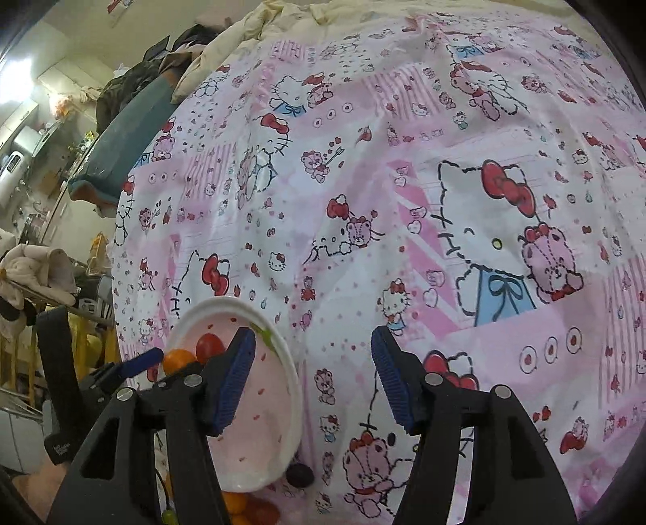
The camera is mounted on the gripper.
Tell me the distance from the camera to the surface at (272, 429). The surface at (272, 429) has a depth from the camera of 18.3 centimeters.
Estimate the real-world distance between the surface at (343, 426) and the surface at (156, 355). The distance from the surface at (343, 426) to the surface at (156, 355) is 20.9 centimeters.
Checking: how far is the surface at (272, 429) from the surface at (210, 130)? From the surface at (272, 429) to the surface at (210, 130) it is 45.8 centimeters.
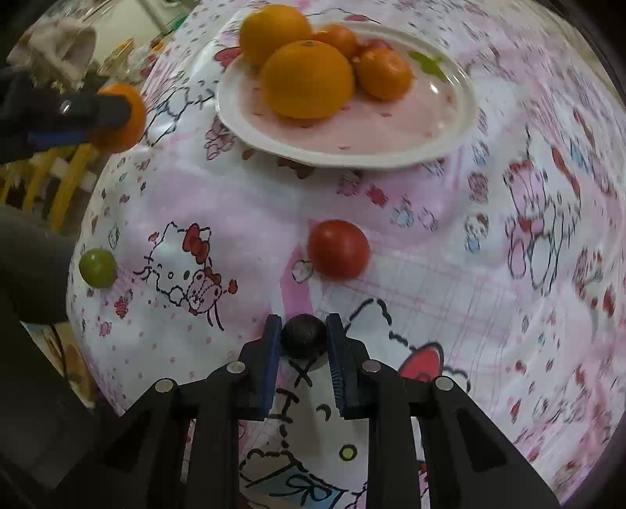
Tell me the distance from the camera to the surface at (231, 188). The surface at (231, 188) has a depth from the camera of 14.5 centimeters.
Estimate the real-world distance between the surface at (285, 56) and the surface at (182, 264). The distance from the surface at (285, 56) to the surface at (182, 264) is 14.6 centimeters.
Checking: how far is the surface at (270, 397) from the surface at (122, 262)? From the surface at (270, 397) to the surface at (122, 262) it is 14.7 centimeters.
